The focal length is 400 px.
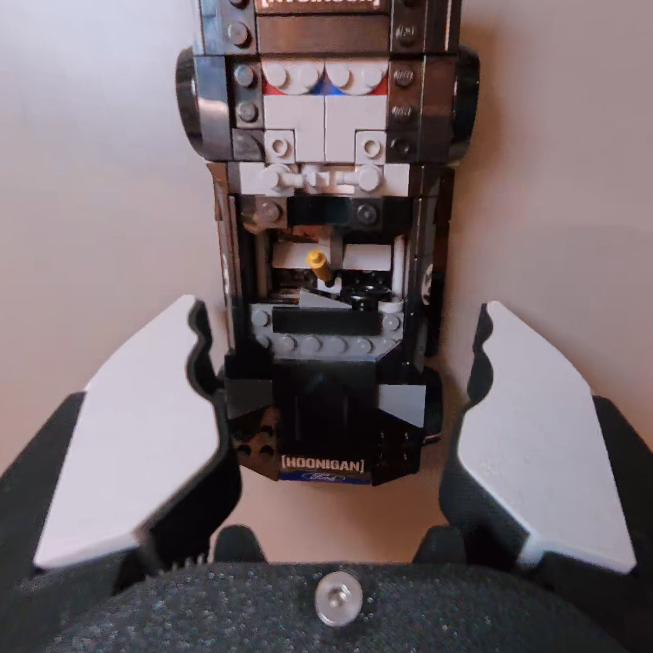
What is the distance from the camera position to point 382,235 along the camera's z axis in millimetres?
121

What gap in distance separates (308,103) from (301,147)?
0.011 meters

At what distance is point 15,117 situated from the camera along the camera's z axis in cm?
13.6

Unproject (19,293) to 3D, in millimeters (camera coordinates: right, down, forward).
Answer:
(-117, -13, 158)

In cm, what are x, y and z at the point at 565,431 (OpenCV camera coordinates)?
(4.7, 2.1, 7.5)

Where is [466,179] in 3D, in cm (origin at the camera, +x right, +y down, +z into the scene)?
(4.6, -4.8, 12.7)

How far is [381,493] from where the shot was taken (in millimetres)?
172

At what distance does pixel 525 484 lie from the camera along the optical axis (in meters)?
0.066

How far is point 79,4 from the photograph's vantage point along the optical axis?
123 mm

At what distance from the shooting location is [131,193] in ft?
0.462

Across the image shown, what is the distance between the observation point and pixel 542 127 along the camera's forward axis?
0.392ft

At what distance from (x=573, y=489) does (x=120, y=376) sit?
9.3cm

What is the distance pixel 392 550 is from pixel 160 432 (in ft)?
0.482

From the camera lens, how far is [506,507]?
0.204 ft

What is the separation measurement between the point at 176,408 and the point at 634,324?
0.151 m

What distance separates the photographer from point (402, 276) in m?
0.119

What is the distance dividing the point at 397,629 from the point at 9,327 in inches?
7.13

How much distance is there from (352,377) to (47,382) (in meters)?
0.132
